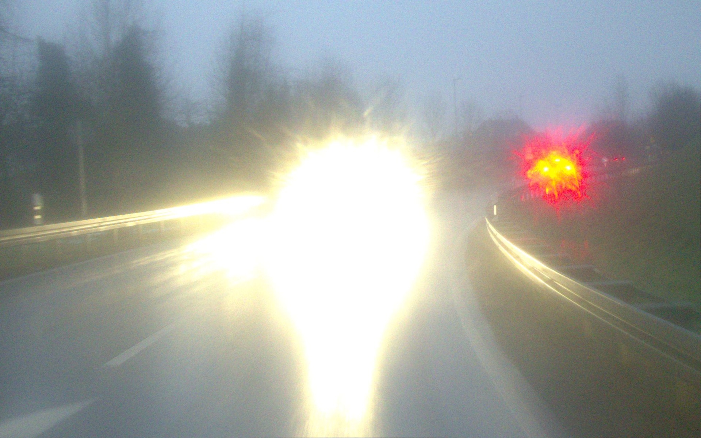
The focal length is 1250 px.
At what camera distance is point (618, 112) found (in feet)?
205

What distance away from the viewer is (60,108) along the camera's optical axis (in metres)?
71.2

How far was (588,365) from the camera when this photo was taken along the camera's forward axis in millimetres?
11484

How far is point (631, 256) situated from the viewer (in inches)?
1023

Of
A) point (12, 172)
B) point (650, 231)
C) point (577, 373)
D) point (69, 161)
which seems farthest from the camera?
point (69, 161)

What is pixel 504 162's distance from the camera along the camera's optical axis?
24.2m

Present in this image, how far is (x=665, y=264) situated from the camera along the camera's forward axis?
23.0m

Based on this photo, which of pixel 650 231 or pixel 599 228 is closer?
pixel 650 231

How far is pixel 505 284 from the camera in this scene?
20486 millimetres

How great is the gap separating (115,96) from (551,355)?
1129 inches

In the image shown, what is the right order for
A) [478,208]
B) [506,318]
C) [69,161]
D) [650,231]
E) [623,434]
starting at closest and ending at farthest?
1. [623,434]
2. [506,318]
3. [478,208]
4. [650,231]
5. [69,161]

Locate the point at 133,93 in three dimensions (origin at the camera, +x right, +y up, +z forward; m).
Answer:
(-6.62, 3.72, 38.59)

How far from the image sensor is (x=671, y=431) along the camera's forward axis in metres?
8.43

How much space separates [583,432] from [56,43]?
6558 cm

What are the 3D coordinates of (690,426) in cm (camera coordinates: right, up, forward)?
(230, -142, 840)

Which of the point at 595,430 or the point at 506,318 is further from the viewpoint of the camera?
the point at 506,318

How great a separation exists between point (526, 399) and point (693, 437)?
1530 mm

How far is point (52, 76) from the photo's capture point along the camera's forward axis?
231 ft

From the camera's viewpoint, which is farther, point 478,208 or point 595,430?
point 478,208

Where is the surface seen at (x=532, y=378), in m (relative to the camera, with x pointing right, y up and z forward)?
(1.55, -1.37, 10.52)

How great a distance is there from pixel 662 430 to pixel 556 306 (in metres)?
8.04

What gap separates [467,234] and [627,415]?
1524 centimetres

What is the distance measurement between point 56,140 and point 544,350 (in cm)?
6221
